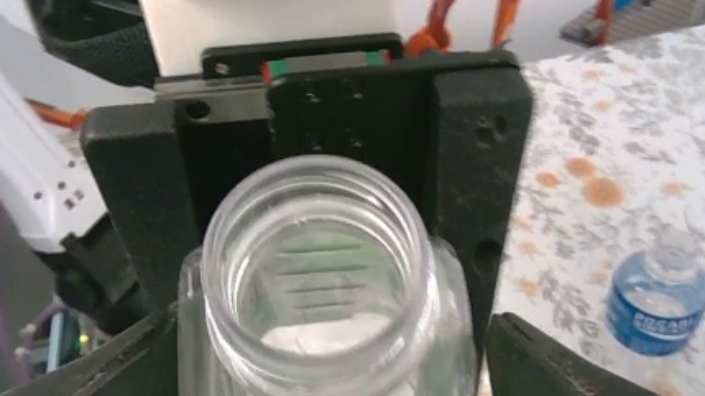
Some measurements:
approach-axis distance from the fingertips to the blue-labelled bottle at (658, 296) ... 0.163 m.
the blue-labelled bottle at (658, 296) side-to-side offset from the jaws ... Right by 0.206 m.
